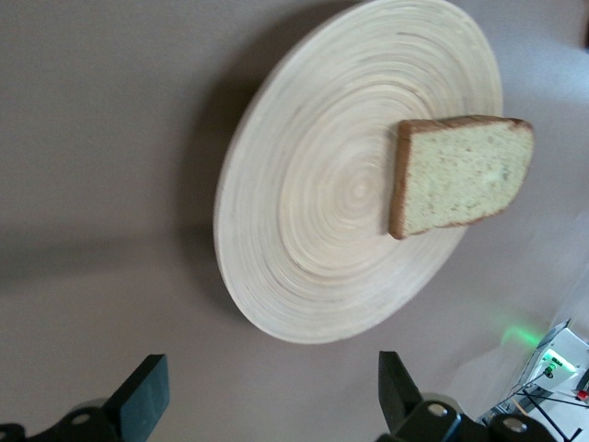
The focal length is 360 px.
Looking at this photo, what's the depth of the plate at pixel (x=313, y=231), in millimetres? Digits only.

314

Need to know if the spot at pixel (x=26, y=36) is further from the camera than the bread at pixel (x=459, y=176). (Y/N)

N

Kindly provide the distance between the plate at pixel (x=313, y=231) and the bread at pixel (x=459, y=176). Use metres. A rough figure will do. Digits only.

0.15

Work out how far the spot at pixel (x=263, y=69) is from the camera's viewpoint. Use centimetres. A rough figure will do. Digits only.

24

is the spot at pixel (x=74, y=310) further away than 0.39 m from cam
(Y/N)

N

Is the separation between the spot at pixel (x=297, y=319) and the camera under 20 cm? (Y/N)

N

